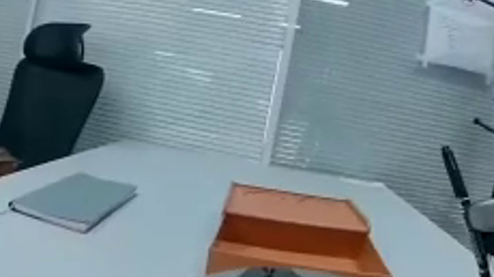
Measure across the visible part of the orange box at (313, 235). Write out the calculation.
Actual size ≈ 24.9 cm
Edge pixels: (220, 229), (370, 240)
Apparent size = √((370 - 220)² + (240 - 229)²) = 150 px
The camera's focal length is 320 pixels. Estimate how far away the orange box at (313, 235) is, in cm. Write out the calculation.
Depth = focal length · actual size / apparent size = 320 · 24.9 / 150 = 53.1 cm
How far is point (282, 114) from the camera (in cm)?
122.9
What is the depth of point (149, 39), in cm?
121.1
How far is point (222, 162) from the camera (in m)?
1.12
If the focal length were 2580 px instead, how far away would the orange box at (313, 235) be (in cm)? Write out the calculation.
Depth = focal length · actual size / apparent size = 2580 · 24.9 / 150 = 428.3 cm
